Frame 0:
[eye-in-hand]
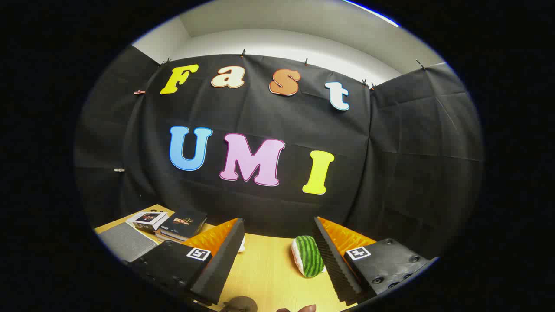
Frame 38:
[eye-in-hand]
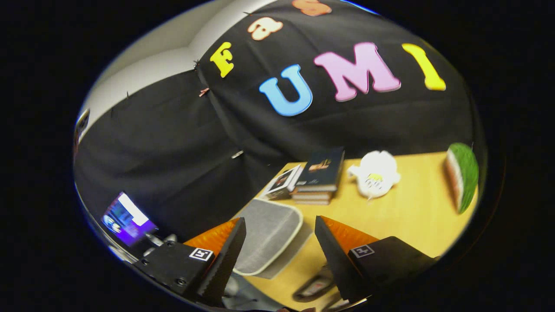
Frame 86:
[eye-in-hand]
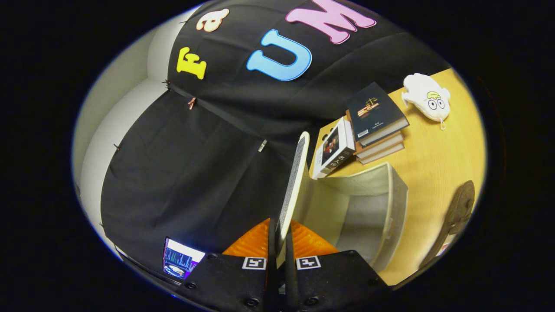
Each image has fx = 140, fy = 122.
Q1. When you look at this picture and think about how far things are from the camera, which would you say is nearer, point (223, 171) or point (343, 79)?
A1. Point (343, 79).

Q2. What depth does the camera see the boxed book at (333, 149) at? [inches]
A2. 19.2 inches.

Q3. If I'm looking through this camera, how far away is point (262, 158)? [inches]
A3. 41.5 inches.

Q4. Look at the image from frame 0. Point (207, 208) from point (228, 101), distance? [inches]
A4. 31.4 inches.

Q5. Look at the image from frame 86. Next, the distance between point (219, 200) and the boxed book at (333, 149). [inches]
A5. 31.2 inches.

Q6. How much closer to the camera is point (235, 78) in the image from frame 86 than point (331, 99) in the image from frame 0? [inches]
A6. 7.6 inches.

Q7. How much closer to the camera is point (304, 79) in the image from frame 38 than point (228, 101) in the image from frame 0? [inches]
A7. 5.6 inches.

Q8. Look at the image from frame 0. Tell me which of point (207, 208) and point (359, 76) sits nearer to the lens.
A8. Point (207, 208).

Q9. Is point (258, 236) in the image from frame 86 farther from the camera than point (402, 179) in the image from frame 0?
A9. Nope.

